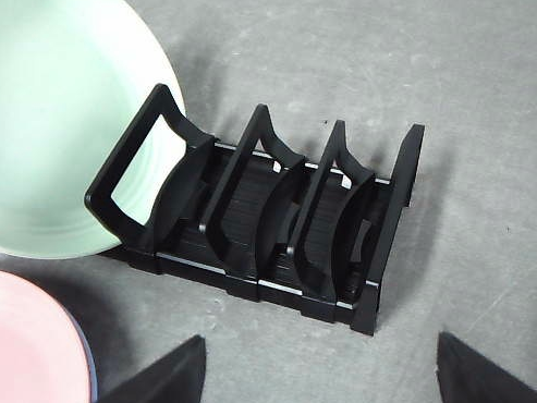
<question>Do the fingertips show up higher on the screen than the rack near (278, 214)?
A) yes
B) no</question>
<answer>B</answer>
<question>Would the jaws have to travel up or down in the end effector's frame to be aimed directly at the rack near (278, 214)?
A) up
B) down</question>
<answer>B</answer>
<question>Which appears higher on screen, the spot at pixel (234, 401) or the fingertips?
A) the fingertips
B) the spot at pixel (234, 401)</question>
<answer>A</answer>
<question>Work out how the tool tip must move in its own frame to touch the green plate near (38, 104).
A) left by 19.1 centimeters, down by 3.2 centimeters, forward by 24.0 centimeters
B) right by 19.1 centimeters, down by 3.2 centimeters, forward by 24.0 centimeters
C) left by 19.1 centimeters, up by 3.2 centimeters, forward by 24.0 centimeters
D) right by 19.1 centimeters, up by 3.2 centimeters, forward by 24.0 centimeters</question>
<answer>C</answer>
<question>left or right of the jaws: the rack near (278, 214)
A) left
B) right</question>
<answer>A</answer>
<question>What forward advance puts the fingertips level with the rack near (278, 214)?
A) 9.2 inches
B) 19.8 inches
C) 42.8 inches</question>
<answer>A</answer>
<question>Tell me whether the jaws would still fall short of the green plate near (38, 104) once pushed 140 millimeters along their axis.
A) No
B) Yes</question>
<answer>B</answer>
